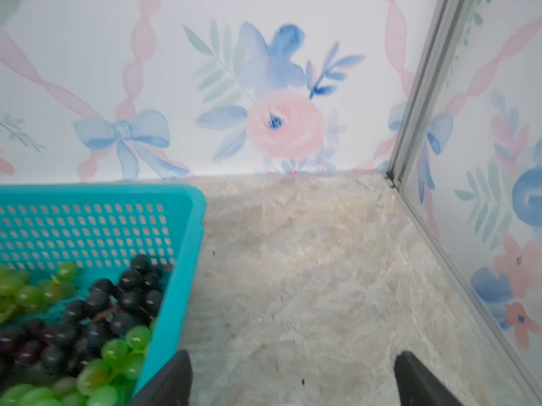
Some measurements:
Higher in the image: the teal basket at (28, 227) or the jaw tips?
The teal basket at (28, 227) is higher in the image.
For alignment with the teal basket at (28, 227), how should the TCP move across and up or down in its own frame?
Move the gripper 306 mm left and 50 mm down.
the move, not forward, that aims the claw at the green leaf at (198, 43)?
Move 143 mm left and 126 mm up.
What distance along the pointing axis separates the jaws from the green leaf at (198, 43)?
343 mm along the approach axis.
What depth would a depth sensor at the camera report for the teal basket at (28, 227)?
287 mm, roughly.
